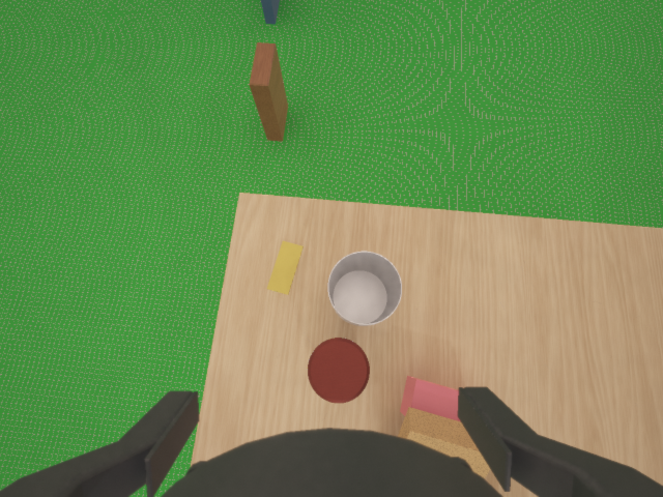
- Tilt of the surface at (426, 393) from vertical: 90 degrees
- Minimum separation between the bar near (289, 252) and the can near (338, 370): 9.2 centimetres
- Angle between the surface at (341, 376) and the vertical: 90 degrees
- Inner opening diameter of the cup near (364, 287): 9.2 centimetres
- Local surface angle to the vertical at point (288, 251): 90 degrees
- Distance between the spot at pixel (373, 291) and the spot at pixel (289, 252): 14.6 centimetres
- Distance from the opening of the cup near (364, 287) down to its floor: 9.5 centimetres
